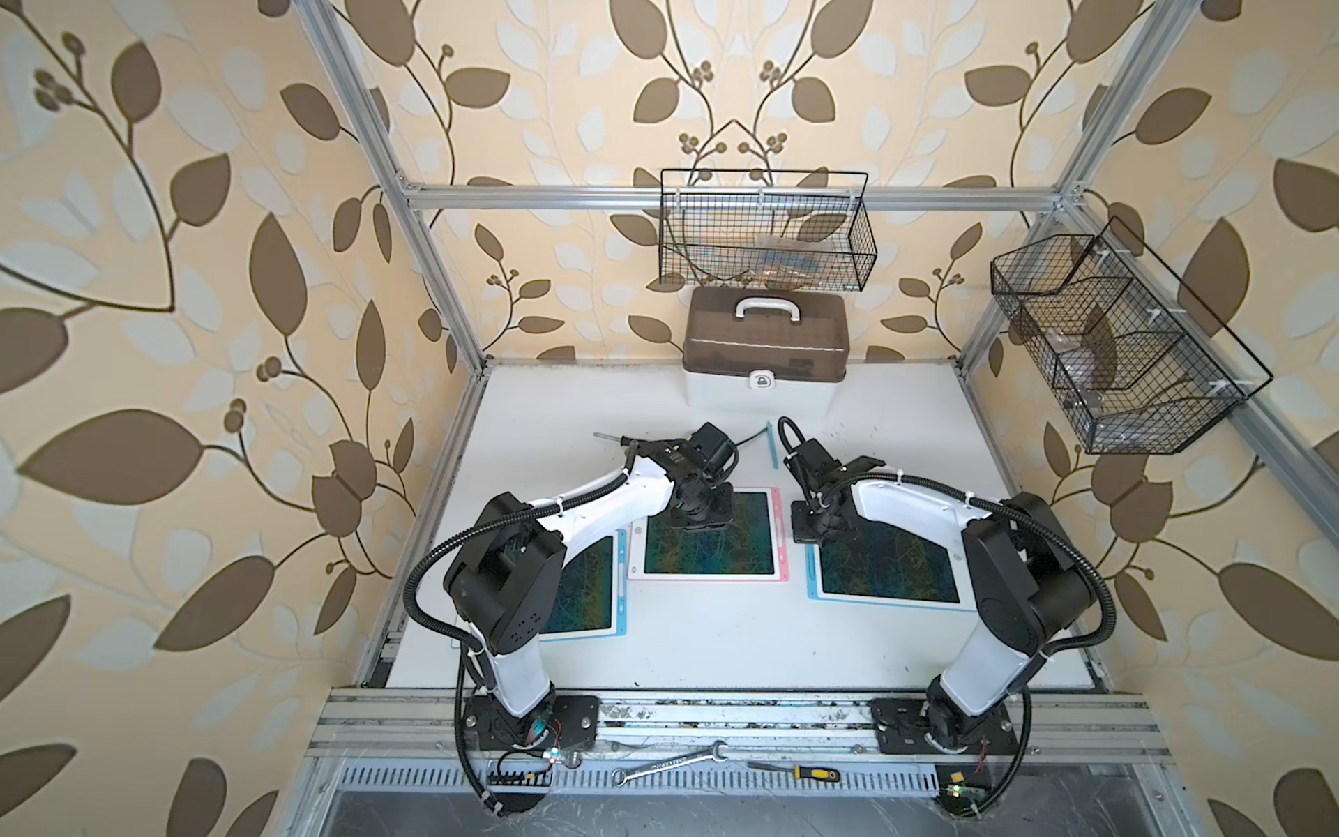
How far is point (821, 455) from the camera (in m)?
0.775
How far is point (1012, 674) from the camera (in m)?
0.560
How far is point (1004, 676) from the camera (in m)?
0.557
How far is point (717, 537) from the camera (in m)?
0.945
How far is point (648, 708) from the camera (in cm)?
77.8
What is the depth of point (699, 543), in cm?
94.3
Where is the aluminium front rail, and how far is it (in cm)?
(1056, 725), 77.4 cm
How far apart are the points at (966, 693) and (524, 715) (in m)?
0.542
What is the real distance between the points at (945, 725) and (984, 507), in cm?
33.2
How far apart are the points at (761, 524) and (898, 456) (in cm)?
33.9
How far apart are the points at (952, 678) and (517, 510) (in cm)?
56.6
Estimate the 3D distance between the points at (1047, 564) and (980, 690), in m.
0.201
